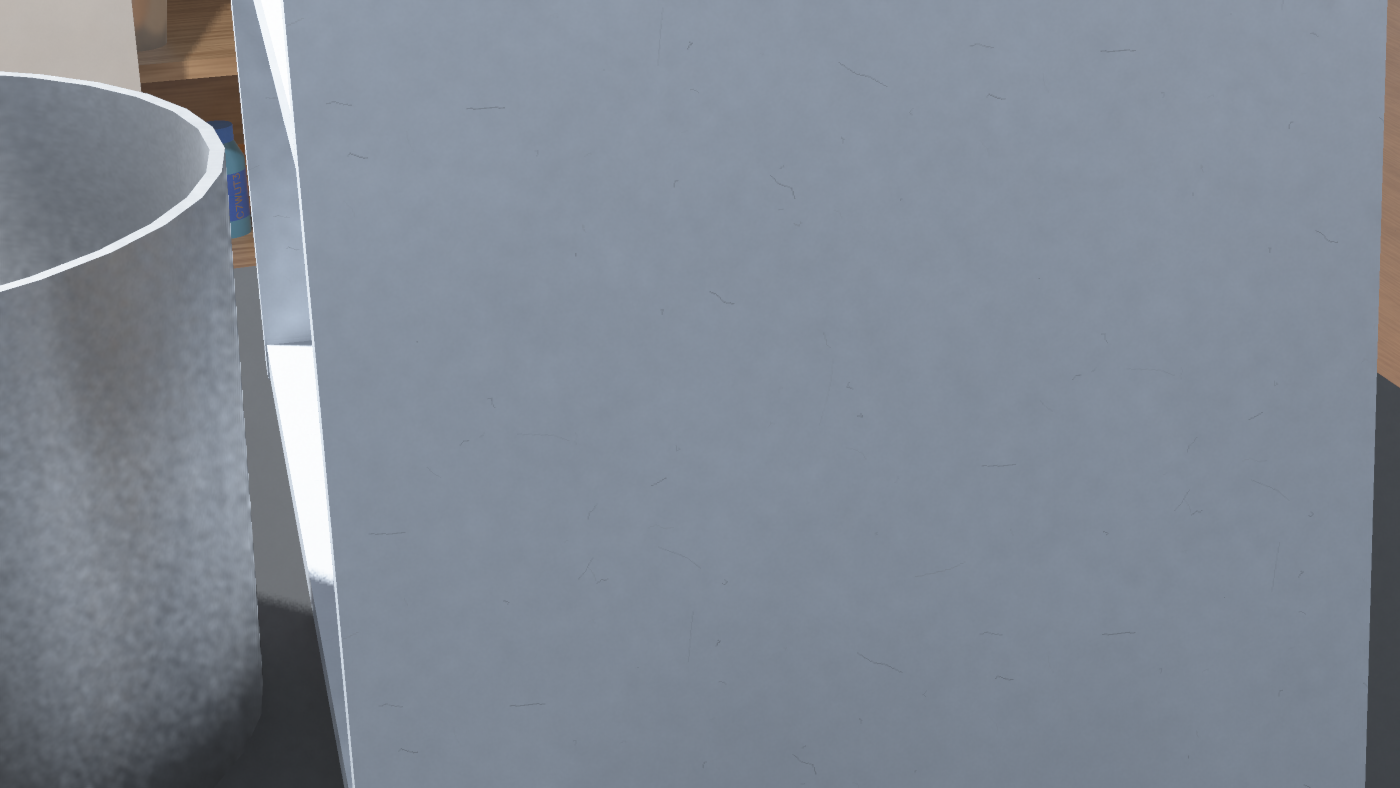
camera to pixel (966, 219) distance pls ~21.2 inches.
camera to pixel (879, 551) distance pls ~21.9 inches.
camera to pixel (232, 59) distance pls ~100.4 inches.
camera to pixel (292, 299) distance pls ~33.1 inches.
